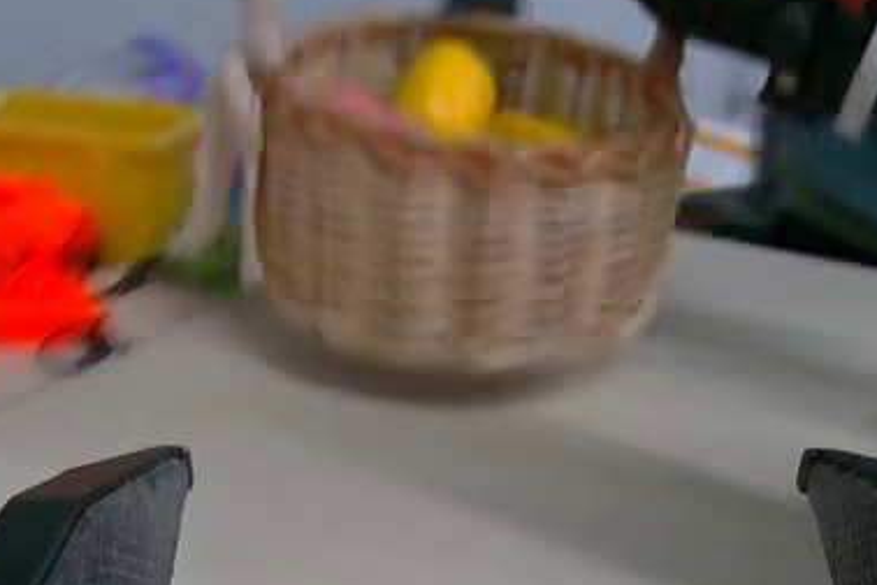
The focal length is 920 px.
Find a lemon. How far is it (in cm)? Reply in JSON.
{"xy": [448, 91], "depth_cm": 46.2}
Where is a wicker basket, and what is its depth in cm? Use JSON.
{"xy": [474, 258], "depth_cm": 36.3}
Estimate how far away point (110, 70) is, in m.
0.665
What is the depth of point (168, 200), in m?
0.510
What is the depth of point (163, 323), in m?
0.463
